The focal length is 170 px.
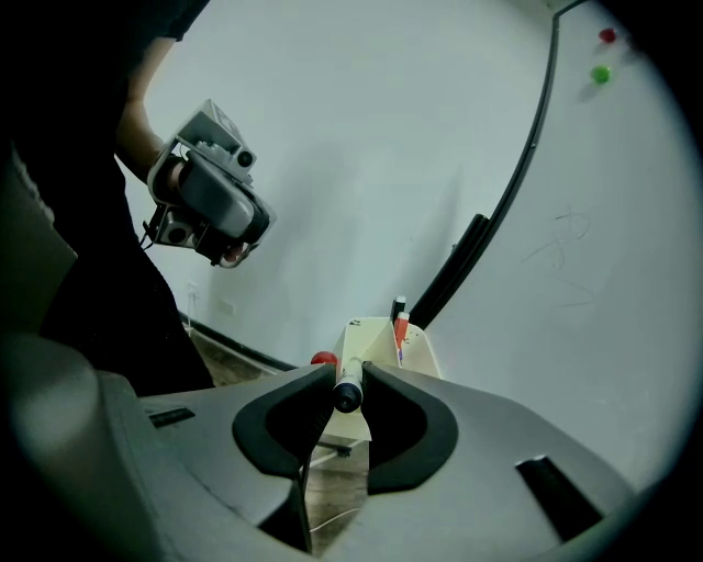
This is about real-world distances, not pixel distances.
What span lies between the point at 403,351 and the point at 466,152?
708mm

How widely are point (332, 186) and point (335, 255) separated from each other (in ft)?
0.848

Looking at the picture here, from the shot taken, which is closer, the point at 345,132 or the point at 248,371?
the point at 345,132

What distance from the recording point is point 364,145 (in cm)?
47.9

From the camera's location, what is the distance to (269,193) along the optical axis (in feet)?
1.824

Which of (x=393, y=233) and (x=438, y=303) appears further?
(x=393, y=233)

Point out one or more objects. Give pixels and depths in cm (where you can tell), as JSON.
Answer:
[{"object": "marker", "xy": [348, 386], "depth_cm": 9.7}, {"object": "box", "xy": [380, 351], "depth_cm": 19.4}, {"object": "faint scribble", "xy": [562, 244]}, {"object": "red pen", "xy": [402, 329], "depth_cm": 18.6}]

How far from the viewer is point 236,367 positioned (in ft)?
2.608

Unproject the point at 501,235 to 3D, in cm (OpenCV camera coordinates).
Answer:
(16.1, -4.7, 14.1)

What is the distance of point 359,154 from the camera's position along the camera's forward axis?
0.493 m

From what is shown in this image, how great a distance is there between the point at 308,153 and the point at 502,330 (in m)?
0.683

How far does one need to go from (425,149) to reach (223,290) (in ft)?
3.560

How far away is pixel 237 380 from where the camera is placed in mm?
758

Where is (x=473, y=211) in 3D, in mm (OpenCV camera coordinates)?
(480, -267, 543)

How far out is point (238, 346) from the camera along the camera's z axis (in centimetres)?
82.6

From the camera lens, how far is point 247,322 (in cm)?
81.1

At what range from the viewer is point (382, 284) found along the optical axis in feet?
2.285

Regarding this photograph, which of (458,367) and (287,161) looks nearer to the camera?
(458,367)
